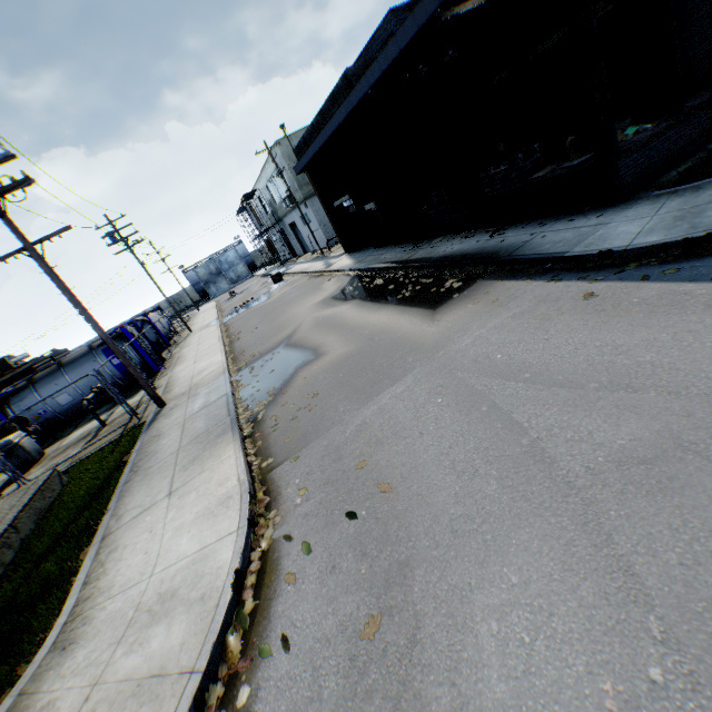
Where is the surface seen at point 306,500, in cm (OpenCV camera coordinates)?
(-69, 201, 498)

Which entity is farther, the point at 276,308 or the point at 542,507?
the point at 276,308

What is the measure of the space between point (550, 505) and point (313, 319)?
37.6 feet

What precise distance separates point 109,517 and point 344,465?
5172mm

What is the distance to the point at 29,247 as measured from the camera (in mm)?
10156

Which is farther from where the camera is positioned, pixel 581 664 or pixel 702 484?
pixel 702 484

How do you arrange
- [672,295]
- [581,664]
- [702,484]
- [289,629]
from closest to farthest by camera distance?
[581,664] < [702,484] < [289,629] < [672,295]

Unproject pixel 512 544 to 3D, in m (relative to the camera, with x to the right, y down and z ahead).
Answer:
(1.39, 1.68, 3.17)

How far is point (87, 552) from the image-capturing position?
21.6ft

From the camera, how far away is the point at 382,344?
8.50 meters

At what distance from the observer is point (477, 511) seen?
360cm

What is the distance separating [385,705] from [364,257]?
19007 mm

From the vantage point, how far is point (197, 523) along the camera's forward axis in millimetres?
5375

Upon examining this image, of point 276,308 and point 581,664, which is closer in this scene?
point 581,664

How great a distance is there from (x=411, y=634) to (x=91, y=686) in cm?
352

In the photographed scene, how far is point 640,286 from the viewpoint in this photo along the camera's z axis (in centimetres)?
559

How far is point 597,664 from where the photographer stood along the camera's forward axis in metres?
2.28

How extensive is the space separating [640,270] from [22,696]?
10255 millimetres

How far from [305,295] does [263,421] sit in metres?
12.6

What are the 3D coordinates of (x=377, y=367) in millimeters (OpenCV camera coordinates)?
(458, 247, 7523)

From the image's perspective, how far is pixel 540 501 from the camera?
338 centimetres

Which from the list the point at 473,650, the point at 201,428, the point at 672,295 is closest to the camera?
the point at 473,650

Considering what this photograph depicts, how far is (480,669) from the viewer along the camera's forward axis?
2.54m
